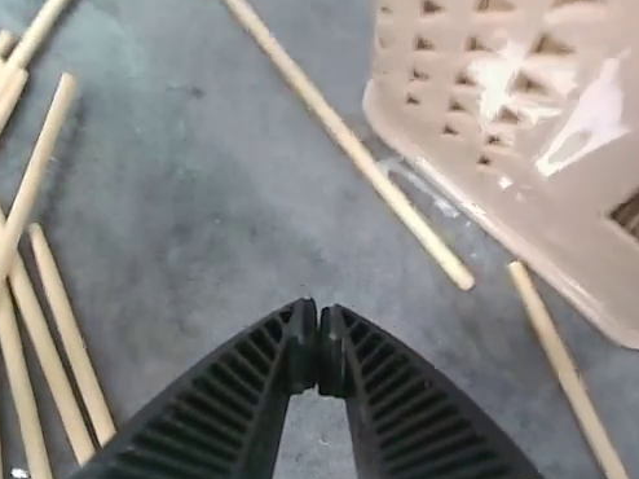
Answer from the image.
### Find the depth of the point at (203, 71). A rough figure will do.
0.24 m

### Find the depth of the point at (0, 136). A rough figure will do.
0.23 m

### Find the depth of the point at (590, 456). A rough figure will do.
0.19 m

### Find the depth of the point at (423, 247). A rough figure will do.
0.21 m

